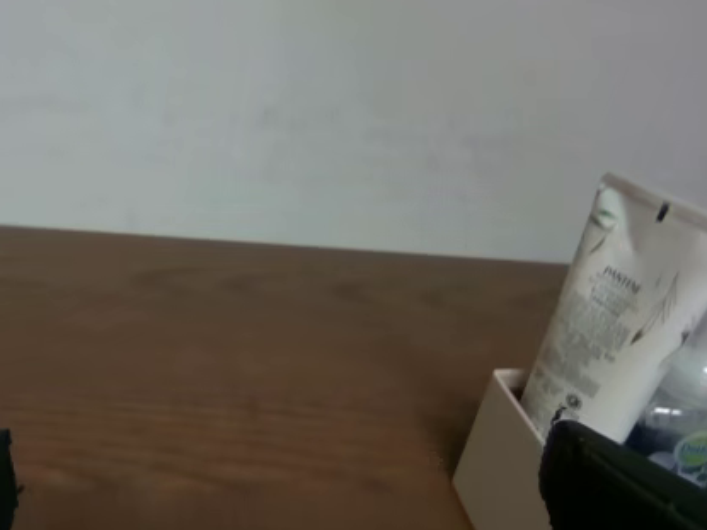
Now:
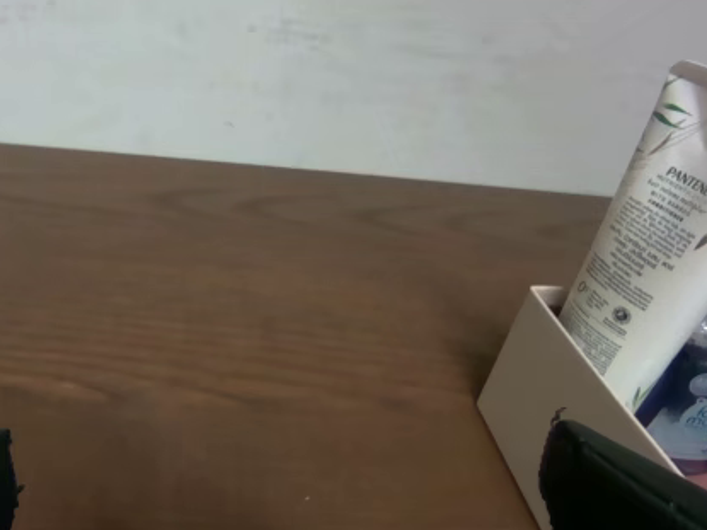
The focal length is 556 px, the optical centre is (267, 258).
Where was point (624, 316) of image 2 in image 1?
[576, 402]
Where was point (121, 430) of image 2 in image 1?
[107, 519]
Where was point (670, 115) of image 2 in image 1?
[603, 220]
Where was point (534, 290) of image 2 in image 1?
[497, 375]
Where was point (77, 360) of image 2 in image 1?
[65, 447]
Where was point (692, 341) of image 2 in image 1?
[643, 423]
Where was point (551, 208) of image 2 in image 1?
[522, 278]
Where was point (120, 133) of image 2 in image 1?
[108, 214]
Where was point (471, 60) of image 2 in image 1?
[438, 143]
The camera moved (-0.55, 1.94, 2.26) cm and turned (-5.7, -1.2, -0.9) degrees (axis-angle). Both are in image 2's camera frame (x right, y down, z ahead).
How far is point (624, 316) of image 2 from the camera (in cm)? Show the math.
In image 1: (576, 402)
Lens distortion: small
Without the rotation = (576, 402) rotated by (5.7, 1.2, 0.9) degrees = (583, 350)
Disparity in x = 583 - 624 = -41 px
Pixels from centre = 583 - 267 = 316 px
Depth = (focal length * move right - pixels from centre * move ahead) / disparity = (556 * (-0.55) - 316 * 2.26) / (-41) = (-305.8 - 714.16) / (-41) = -1019.96 / (-41) = 24.9 cm
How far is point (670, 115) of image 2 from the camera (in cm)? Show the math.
In image 1: (603, 220)
Lens distortion: small
Without the rotation = (603, 220) rotated by (5.7, 1.2, 0.9) degrees = (624, 169)
Disparity in y = 169 - 115 = 54 px
Pixels from centre = 169 - 258 = -89 px
Depth = (focal length * move down - pixels from centre * move ahead) / disparity = (556 * 1.94 - (-89) * 2.26) / 54 = (1078.64 - (-201.14)) / 54 = 1279.78 / 54 = 23.7 cm
